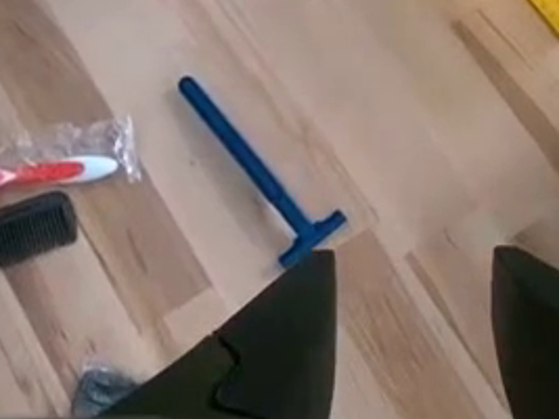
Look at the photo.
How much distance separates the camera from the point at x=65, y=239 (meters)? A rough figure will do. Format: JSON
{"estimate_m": 0.36}
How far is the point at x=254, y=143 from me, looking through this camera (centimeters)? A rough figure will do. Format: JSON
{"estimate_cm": 36}
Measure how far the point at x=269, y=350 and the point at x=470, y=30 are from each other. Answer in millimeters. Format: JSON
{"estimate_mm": 319}
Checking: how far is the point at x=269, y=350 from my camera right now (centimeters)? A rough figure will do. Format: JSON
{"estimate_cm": 7}
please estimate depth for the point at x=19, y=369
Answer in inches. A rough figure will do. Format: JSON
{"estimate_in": 14}
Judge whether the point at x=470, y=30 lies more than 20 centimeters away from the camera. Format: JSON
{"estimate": true}
